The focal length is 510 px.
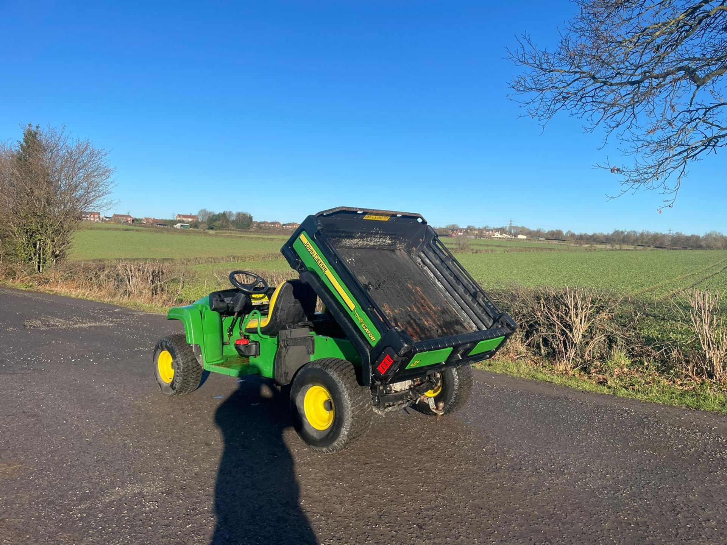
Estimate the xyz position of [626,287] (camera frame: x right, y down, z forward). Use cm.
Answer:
(1118, 65, 2183)

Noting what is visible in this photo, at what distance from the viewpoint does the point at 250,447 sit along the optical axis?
4.57m

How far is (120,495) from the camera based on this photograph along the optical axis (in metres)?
3.64

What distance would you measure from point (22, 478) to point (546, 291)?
24.8 feet

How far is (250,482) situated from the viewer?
12.8ft

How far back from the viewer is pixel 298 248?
4645 mm

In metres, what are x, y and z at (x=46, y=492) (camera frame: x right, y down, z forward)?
(-2.25, 1.56, 3.63)

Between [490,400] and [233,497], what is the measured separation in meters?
3.45

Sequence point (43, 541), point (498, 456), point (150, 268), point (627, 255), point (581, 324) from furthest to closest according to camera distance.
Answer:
1. point (627, 255)
2. point (150, 268)
3. point (581, 324)
4. point (498, 456)
5. point (43, 541)

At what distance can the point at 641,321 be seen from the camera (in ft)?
26.6

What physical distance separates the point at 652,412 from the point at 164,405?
5.46m

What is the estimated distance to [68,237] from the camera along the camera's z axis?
19109 millimetres

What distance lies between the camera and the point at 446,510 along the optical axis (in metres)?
3.55

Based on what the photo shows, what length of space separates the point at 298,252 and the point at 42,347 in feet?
20.1

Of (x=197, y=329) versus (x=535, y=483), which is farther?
(x=197, y=329)

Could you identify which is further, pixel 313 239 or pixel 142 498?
pixel 313 239

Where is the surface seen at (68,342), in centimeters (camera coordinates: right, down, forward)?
(-506, 120, 880)

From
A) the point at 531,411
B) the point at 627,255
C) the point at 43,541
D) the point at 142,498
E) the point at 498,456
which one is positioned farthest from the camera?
the point at 627,255

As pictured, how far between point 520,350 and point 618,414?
276cm

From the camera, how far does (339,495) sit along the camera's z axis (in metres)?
3.74

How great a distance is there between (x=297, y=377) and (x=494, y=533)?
83.1 inches

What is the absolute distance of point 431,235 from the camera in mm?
5289

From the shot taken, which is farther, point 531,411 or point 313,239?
point 531,411
